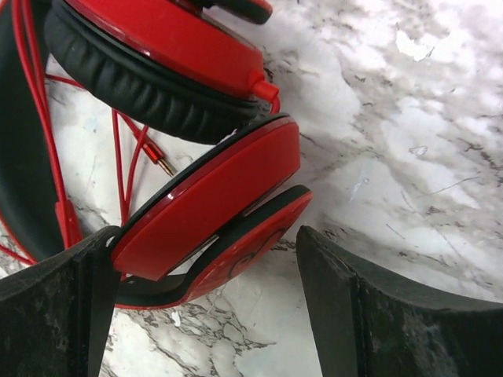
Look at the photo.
Prompt: Compute the lateral displacement of the red headset located at (157, 60) from the center of the fingertips.
Response: Left 14 mm

Prompt: In this image, is the red ear cup located at (247, 165) less than 40 mm from the tips of the fingers?
Response: No

Prompt: How far is the red headset located at (157, 60) in front of your fingers, counting only the direction they point?
Response: 15 mm

